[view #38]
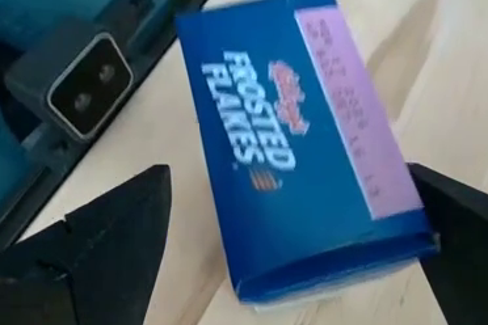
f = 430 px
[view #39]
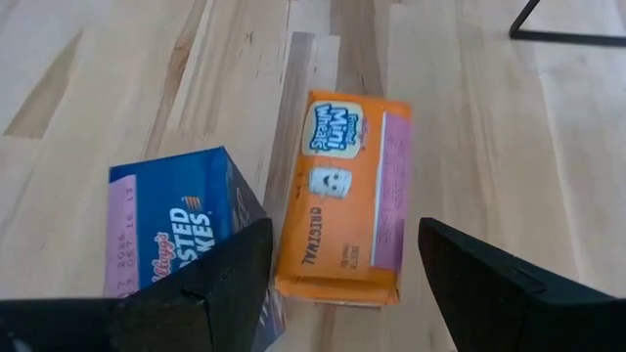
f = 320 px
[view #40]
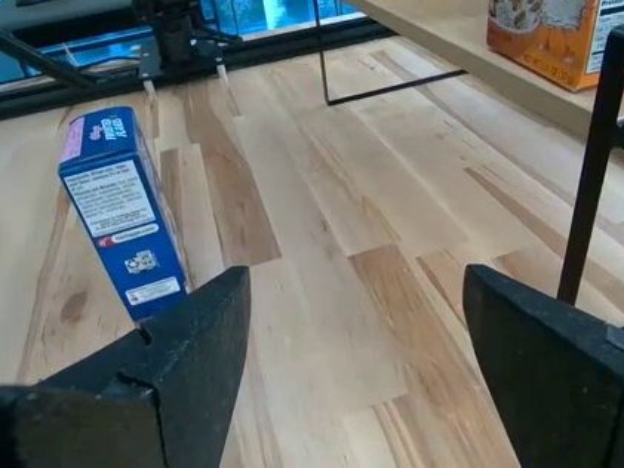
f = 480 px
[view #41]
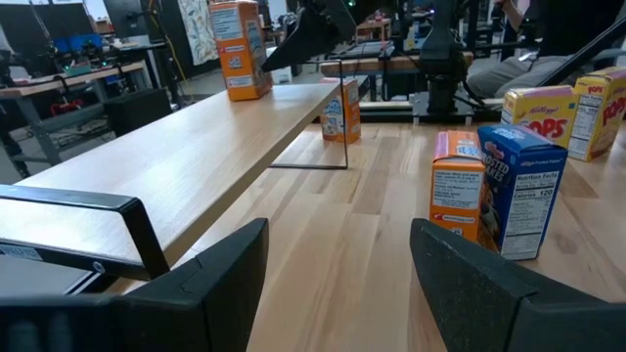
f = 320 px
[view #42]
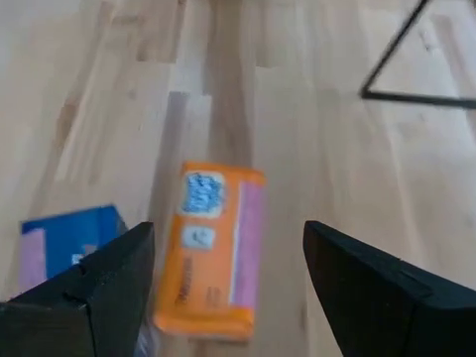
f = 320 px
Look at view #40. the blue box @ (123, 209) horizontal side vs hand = Left
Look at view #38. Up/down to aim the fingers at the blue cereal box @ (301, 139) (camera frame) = Up
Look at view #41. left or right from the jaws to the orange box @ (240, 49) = Left
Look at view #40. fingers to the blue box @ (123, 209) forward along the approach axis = 16.2 cm
